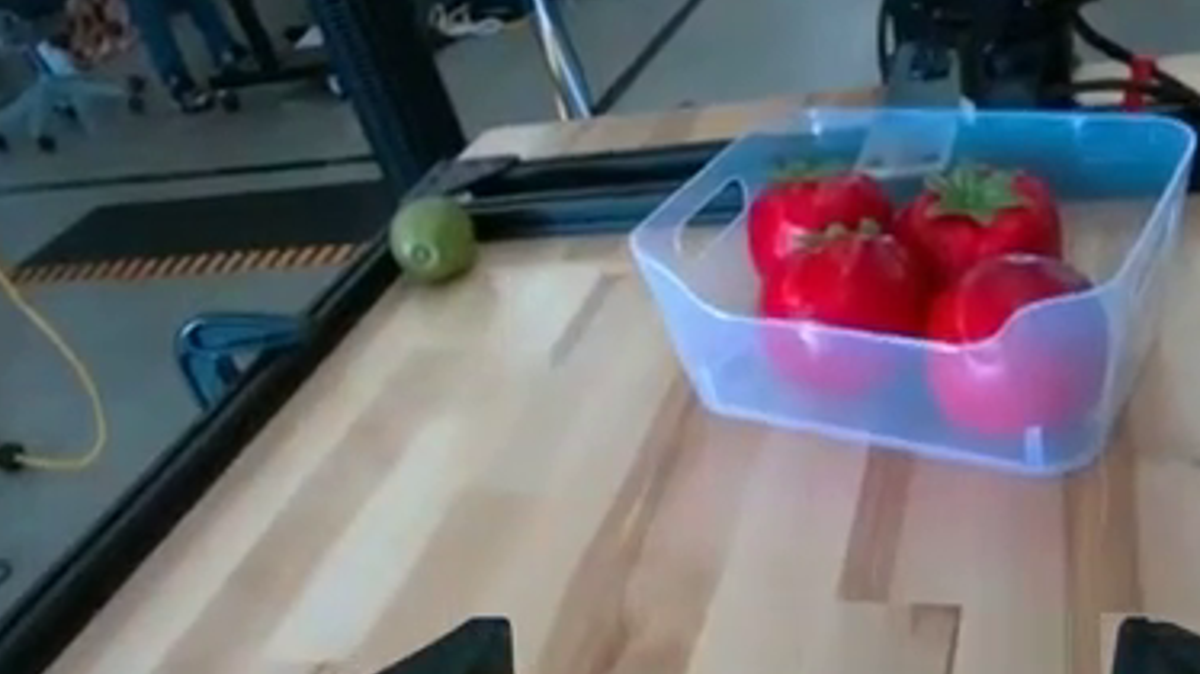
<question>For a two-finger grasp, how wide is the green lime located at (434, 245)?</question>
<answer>47 mm</answer>
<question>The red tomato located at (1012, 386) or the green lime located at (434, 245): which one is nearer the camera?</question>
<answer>the red tomato</answer>
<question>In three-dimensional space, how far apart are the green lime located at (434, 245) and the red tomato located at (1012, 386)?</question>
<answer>372 mm</answer>
